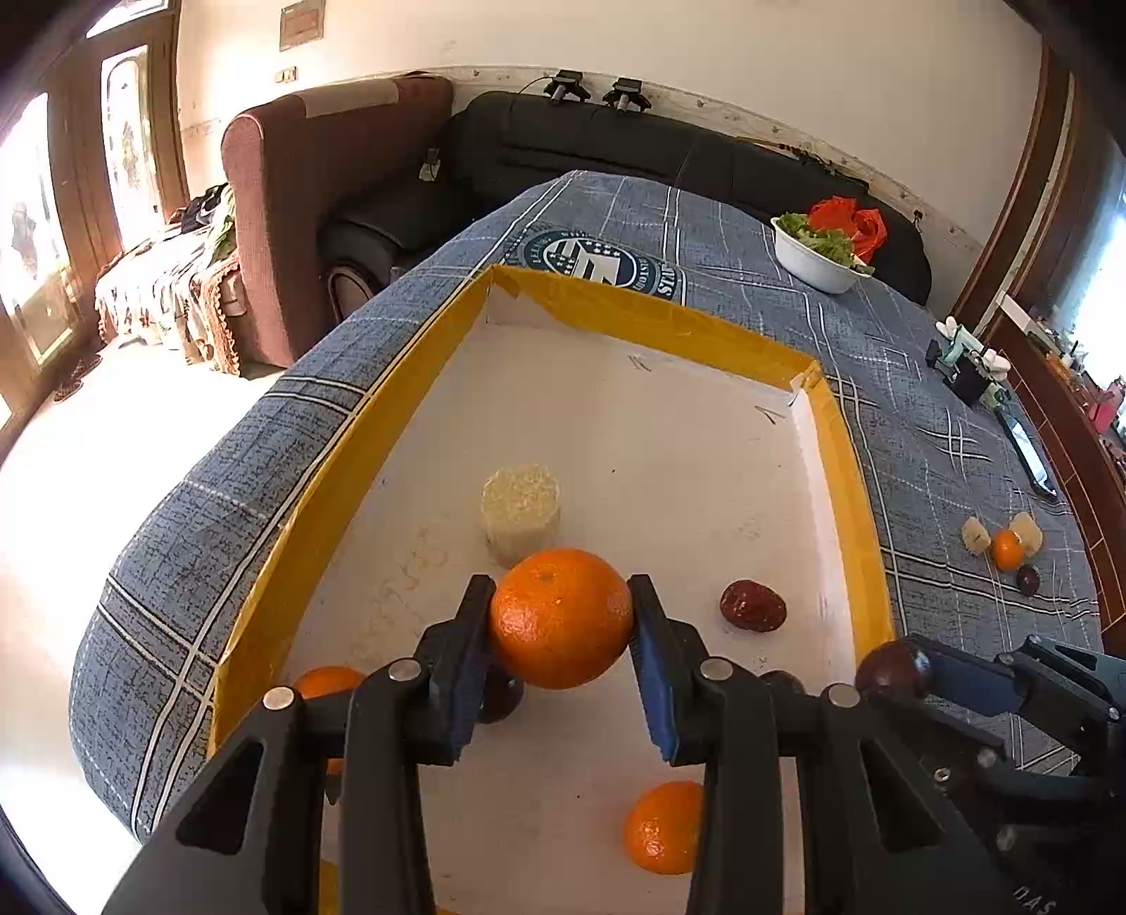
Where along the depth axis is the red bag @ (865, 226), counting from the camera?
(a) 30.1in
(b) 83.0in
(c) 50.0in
a
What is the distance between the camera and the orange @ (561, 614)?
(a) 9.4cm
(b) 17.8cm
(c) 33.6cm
a
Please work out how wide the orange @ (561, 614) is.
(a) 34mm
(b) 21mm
a
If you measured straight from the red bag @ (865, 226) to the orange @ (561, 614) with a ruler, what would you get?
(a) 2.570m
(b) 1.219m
b
